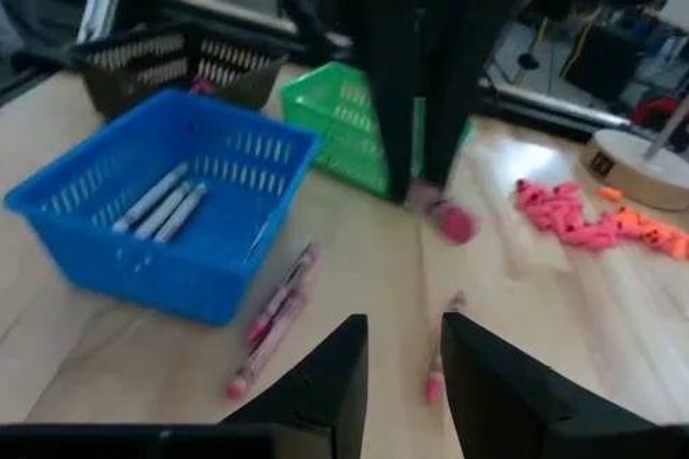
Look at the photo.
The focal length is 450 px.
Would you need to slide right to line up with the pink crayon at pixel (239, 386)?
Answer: No.
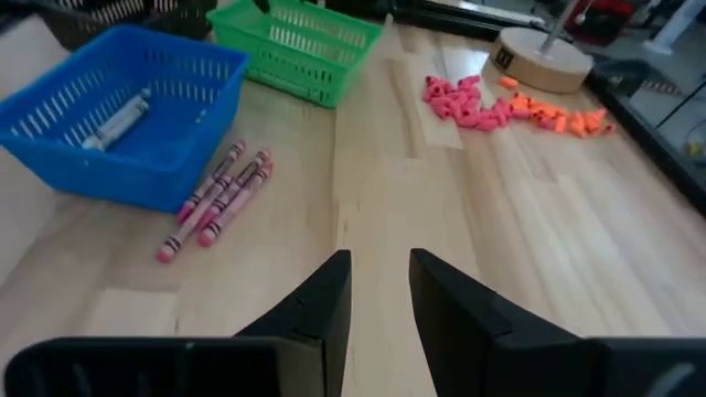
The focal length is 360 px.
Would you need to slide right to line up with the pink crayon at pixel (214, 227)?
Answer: No.
